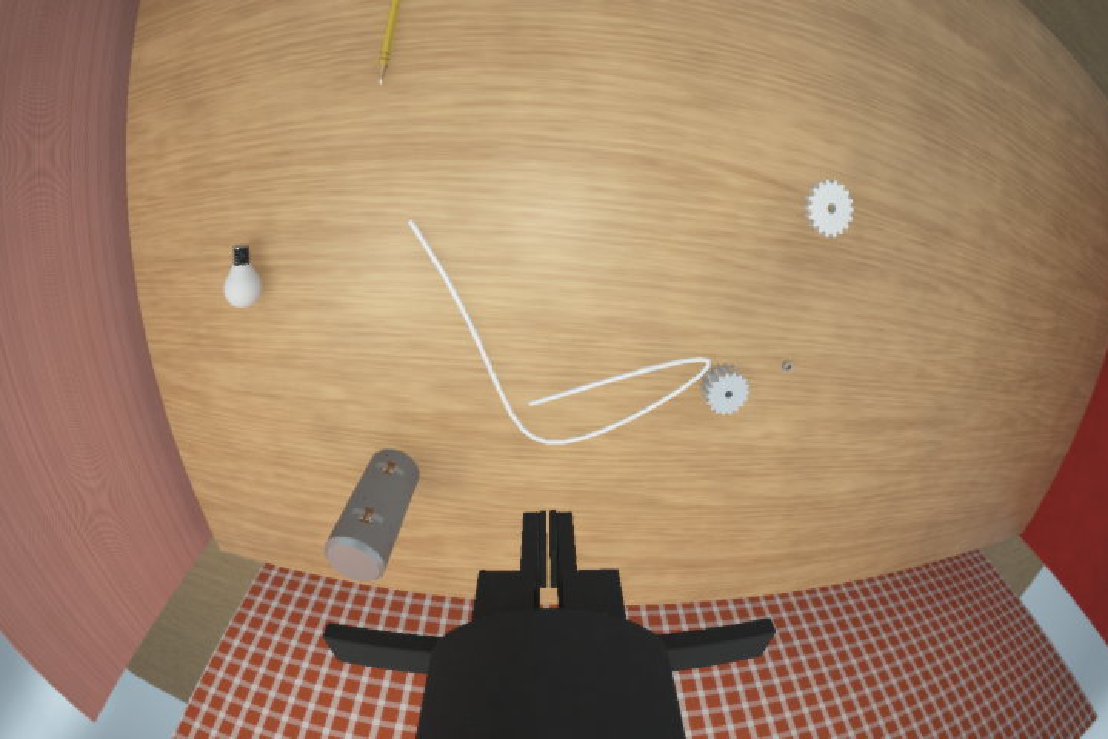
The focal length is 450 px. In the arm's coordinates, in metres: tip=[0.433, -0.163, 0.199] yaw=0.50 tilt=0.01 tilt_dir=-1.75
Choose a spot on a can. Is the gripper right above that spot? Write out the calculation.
Can: pixel (373, 516)
Spot straight below the gripper: (548, 319)
Offset right in the image ≈ -0.144 m
Offset up in the image ≈ -0.131 m
Image right, in the arm's axes = (cos(yaw), sin(yaw)) = (cos(0.50), sin(0.50)) = (0.878, 0.479)
Image up, in the arm's axes = (-sin(yaw), cos(yaw)) = (-0.479, 0.878)
Move = offset right × image right + offset up × image up = -0.144 × (0.878, 0.479) + (-0.131) × (-0.479, 0.878) = (-0.064, -0.184) m
Target = tip + move = (0.433, -0.163) + (-0.064, -0.184) = (0.369, -0.347) m
Distance to move = √((-0.064)² + (-0.184)²) = 0.195 m
Lined up (within 0.02 m)? 0.195 ≥ 0.02, so no
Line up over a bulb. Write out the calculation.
Bulb: pixel (242, 279)
Spot straight below the gripper: (548, 319)
Offset right in the image ≈ -0.266 m
Offset up in the image ≈ 0.056 m
Image right, in the arm's axes = (cos(yaw), sin(yaw)) = (cos(0.50), sin(0.50)) = (0.878, 0.479)
Image up, in the arm's axes = (-sin(yaw), cos(yaw)) = (-0.479, 0.878)
Move = offset right × image right + offset up × image up = -0.266 × (0.878, 0.479) + 0.056 × (-0.479, 0.878) = (-0.260, -0.078) m
Target = tip + move = (0.433, -0.163) + (-0.260, -0.078) = (0.173, -0.241) m
Distance to move = √((-0.260)² + (-0.078)²) = 0.271 m
Lined up before the move (within 0.02 m)? 0.271 ≥ 0.02, so no
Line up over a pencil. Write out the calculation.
Pencil: pixel (388, 37)
Spot straight below the gripper: (548, 319)
Offset right in the image ≈ -0.121 m
Offset up in the image ≈ 0.242 m
Image right, in the arm's axes = (cos(yaw), sin(yaw)) = (cos(0.50), sin(0.50)) = (0.878, 0.479)
Image up, in the arm's axes = (-sin(yaw), cos(yaw)) = (-0.479, 0.878)
Move = offset right × image right + offset up × image up = -0.121 × (0.878, 0.479) + 0.242 × (-0.479, 0.878) = (-0.222, 0.155) m
Target = tip + move = (0.433, -0.163) + (-0.222, 0.155) = (0.211, -0.008) m
Distance to move = √((-0.222)² + 0.155²) = 0.271 m
Lined up before the move (within 0.02 m)? 0.271 ≥ 0.02, so no
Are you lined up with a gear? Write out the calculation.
Gear: pixel (724, 388)
Spot straight below the gripper: (548, 319)
Offset right in the image ≈ 0.153 m
Offset up in the image ≈ -0.055 m
Image right, in the arm's axes = (cos(yaw), sin(yaw)) = (cos(0.50), sin(0.50)) = (0.878, 0.479)
Image up, in the arm's axes = (-sin(yaw), cos(yaw)) = (-0.479, 0.878)
Move = offset right × image right + offset up × image up = 0.153 × (0.878, 0.479) + (-0.055) × (-0.479, 0.878) = (0.161, 0.025) m
Target = tip + move = (0.433, -0.163) + (0.161, 0.025) = (0.594, -0.138) m
Distance to move = √(0.161² + 0.025²) = 0.163 m
Lined up (within 0.02 m)? 0.163 ≥ 0.02, so no
